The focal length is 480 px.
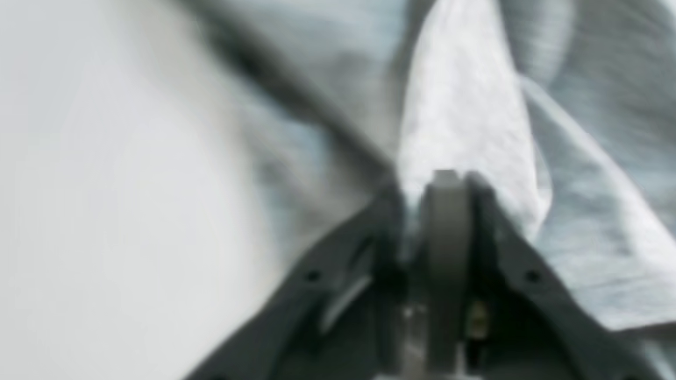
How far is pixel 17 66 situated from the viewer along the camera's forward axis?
7.38 inches

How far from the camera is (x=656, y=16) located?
0.454 feet

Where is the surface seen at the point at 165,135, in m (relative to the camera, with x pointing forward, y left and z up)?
(0.174, 0.055, 0.017)

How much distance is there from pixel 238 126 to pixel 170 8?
0.147 ft

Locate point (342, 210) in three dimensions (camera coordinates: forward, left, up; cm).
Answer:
(15.7, -0.2, -0.7)

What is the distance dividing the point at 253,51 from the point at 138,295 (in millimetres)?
90

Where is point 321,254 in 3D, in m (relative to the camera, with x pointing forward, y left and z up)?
(0.092, 0.003, -0.012)

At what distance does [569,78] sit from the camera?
149 mm

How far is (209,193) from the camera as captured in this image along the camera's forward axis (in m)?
0.17

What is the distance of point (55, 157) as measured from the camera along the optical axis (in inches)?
7.19

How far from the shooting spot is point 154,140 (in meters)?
0.17

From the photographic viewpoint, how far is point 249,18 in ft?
0.53

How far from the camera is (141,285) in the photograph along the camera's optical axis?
173mm

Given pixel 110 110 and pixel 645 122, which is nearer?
pixel 645 122

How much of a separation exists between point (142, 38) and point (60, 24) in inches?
1.16

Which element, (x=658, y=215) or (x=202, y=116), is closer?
(x=658, y=215)

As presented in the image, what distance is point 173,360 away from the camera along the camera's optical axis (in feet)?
0.55

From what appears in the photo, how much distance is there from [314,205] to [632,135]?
107 millimetres

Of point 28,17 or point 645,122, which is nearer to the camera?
point 645,122

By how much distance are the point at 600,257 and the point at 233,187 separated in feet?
0.39

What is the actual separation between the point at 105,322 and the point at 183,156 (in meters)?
0.06
